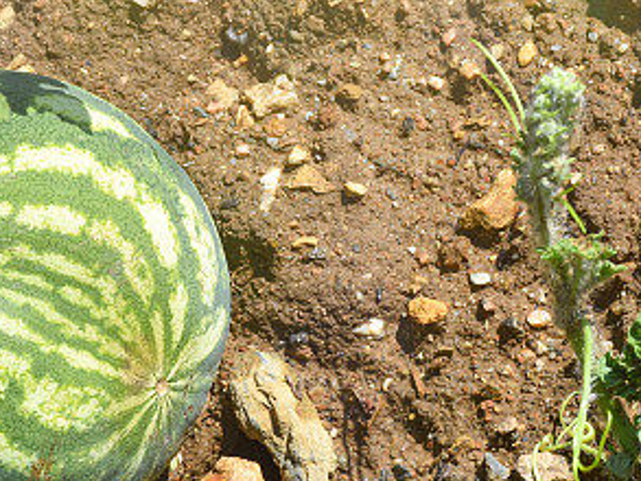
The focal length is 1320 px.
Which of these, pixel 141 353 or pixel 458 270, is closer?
pixel 141 353

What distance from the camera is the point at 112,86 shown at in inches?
137

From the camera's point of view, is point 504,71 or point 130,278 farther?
point 504,71

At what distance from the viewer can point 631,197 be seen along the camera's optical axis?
3358 mm

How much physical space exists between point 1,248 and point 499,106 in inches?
57.6

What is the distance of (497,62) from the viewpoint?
3473mm

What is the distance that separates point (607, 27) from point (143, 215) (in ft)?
4.83

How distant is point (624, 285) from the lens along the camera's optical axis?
326 cm

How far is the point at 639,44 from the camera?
352 centimetres

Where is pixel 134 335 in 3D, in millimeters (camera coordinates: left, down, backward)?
(387, 198, -2720)

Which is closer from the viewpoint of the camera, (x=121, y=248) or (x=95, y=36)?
(x=121, y=248)

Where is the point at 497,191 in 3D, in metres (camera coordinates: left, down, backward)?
(-0.45, -0.12, -3.39)

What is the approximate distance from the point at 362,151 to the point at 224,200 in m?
0.38

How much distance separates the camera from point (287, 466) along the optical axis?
3100mm

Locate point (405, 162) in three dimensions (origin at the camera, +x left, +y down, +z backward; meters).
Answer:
(-0.22, -0.20, -3.44)

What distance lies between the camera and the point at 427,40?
356 cm

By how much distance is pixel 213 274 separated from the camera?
295cm

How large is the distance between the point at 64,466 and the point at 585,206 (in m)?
1.48

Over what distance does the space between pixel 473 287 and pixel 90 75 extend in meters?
1.14

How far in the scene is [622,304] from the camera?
3.23 metres

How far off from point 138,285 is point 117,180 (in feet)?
0.77
